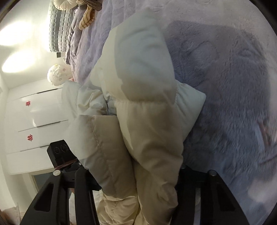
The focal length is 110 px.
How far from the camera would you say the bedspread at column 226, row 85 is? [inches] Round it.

about 2in

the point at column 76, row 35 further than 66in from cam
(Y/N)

N

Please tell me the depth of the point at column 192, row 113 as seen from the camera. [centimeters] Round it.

about 8cm

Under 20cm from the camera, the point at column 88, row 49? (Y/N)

N

